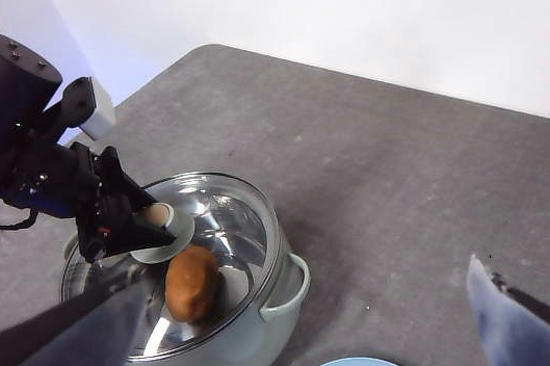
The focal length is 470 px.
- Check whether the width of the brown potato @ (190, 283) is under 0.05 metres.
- nope
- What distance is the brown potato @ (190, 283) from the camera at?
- 50.7 centimetres
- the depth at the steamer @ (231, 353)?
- 46.0 centimetres
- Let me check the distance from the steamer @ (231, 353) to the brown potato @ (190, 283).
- 9.2 centimetres
